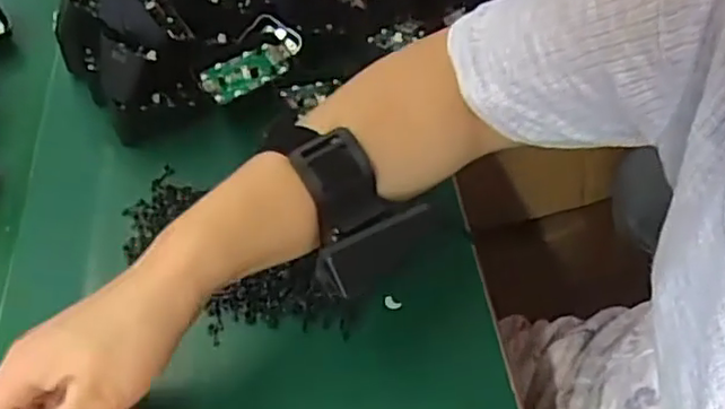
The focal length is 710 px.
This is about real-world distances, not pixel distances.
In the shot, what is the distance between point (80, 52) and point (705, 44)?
1.408 feet

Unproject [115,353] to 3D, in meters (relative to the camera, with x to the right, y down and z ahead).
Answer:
(-0.110, 0.066, 0.316)

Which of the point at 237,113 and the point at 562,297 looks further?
the point at 562,297

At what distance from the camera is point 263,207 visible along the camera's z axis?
34.5 cm

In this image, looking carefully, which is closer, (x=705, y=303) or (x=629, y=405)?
(x=705, y=303)

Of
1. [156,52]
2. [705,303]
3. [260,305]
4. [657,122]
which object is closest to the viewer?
[705,303]

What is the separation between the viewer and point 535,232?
2.605ft

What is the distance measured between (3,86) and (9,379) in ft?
1.172

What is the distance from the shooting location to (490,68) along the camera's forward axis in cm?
34.8

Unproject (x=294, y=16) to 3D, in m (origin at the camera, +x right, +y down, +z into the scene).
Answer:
(-0.052, -0.142, 0.535)

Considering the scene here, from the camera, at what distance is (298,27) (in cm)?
53.9

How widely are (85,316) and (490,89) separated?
22.1cm

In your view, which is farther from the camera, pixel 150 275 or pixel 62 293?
pixel 62 293

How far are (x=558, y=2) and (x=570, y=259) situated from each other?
560 mm

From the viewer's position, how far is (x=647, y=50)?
0.277 metres

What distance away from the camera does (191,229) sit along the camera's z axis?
333 millimetres

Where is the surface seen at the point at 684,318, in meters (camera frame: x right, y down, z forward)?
(0.124, 0.044, 0.272)

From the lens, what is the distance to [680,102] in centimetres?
28.5

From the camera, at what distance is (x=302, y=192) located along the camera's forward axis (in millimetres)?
355

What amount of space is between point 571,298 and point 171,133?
20.91 inches

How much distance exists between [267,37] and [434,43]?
167 millimetres

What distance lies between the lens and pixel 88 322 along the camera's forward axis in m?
0.322

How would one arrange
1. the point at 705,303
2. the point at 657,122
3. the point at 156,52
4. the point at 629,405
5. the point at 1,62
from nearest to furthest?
the point at 705,303
the point at 657,122
the point at 629,405
the point at 156,52
the point at 1,62
